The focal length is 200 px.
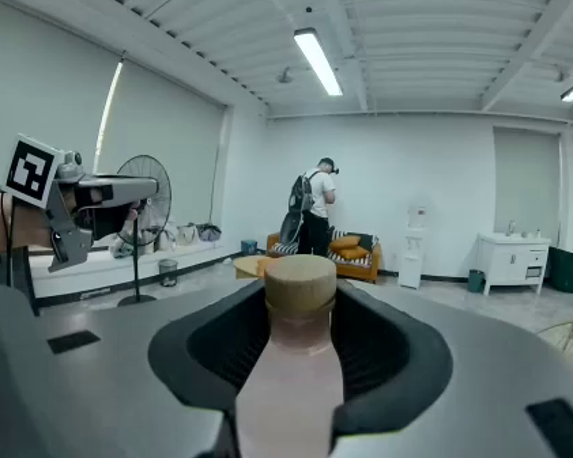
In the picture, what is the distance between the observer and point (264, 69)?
236.5 cm

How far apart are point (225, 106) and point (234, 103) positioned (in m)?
0.25

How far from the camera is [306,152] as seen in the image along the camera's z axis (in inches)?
142.95

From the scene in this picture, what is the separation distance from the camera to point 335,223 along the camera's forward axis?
3.56 metres

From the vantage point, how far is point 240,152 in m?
3.37

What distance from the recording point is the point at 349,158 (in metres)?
3.31

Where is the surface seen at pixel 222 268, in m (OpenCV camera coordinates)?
(-1.005, 0.639, 3.299)

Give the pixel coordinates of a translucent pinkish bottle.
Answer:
(296,396)

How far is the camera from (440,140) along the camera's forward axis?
2584 millimetres

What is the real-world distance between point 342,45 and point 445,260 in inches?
130.87

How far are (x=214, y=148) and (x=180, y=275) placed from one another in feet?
6.63

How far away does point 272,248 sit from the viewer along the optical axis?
3432mm

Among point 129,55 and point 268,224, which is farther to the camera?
point 268,224

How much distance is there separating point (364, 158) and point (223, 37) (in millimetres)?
2731

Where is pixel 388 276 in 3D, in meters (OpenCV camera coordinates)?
(1.633, 0.824, 3.208)

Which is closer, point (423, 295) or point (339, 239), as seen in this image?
point (423, 295)

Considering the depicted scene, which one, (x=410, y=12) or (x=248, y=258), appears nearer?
(x=410, y=12)

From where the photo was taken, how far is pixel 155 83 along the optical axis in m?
2.02
